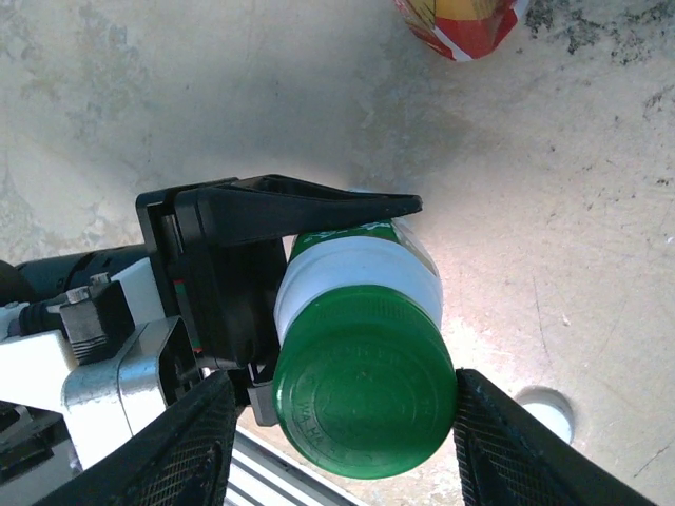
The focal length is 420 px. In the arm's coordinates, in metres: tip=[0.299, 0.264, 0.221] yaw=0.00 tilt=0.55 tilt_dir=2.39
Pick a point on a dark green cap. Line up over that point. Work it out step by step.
Dark green cap: at (364, 385)
Spot straight below the gripper: (344, 391)
Gap right in the image ≈ 0.008 m
Gap up in the image ≈ 0.005 m
Image right, in the arm's axes = (cos(yaw), sin(yaw)) = (cos(0.00), sin(0.00)) = (1.000, 0.000)
Image up, in the arm's axes = (-sin(yaw), cos(yaw)) = (0.000, 1.000)
Move = gap right × image right + gap up × image up = 0.008 × (1.000, 0.000) + 0.005 × (0.000, 1.000) = (0.008, 0.005) m
Goal = tip + move = (0.299, 0.264) + (0.008, 0.005) = (0.307, 0.269) m
Distance to move = √(0.008² + 0.005²) = 0.009 m
Lined up to begin with (within 0.02 m)? 0.009 < 0.02, so yes
